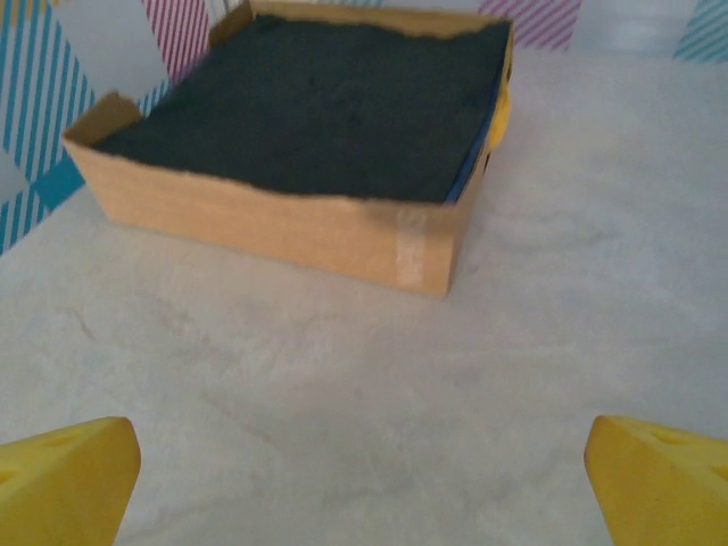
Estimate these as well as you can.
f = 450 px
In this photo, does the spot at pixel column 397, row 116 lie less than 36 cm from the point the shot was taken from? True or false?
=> True.
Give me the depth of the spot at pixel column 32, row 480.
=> It's 6.6 cm away.
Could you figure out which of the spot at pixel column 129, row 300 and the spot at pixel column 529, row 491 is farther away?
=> That would be the spot at pixel column 129, row 300.
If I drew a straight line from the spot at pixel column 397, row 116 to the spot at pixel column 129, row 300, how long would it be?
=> Best guess: 17.3 cm.
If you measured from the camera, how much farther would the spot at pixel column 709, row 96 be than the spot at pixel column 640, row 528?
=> Estimated 25.5 cm.
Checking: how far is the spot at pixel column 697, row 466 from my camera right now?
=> It's about 6.9 cm away.
